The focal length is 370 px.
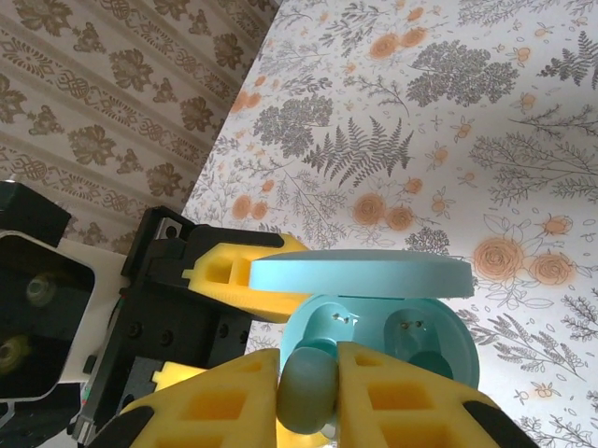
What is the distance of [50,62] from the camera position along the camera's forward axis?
1.724ft

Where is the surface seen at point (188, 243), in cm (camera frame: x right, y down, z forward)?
(-4.5, 0.8, 14.5)

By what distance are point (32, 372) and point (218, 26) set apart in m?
0.72

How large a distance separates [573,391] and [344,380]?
11.64 inches

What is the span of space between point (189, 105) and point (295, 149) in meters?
0.28

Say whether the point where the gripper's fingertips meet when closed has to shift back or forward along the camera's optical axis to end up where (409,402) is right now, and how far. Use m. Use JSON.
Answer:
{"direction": "back", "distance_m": 0.022}

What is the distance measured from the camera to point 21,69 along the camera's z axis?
504mm

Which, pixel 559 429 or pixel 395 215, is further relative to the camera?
pixel 395 215

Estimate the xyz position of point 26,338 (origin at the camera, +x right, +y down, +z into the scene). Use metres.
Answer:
(-0.085, 0.035, 0.111)

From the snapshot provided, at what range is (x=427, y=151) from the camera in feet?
1.34

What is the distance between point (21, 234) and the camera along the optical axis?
10.9 centimetres

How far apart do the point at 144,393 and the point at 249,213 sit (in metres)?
0.43

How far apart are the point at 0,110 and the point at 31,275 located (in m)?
0.54

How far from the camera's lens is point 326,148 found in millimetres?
499

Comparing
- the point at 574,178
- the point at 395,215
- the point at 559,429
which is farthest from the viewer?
the point at 395,215

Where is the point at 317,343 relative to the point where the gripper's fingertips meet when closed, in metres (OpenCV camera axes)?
(0.003, 0.000, 0.017)

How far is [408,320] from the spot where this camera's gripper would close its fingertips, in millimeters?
34

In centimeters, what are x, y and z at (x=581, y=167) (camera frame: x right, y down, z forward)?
(24.5, -4.9, 31.5)

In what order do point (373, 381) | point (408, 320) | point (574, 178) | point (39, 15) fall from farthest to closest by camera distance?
point (39, 15) → point (574, 178) → point (408, 320) → point (373, 381)

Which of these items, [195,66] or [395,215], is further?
[195,66]

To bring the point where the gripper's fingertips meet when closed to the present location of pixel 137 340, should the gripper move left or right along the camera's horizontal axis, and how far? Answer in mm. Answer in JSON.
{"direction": "left", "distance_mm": 65}

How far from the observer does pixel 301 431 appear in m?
0.08

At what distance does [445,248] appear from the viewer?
36.1cm

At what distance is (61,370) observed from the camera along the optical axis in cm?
12.1

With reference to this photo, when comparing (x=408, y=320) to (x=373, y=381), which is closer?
(x=373, y=381)

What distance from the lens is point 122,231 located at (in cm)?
66.3

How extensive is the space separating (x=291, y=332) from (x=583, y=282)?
0.29 meters
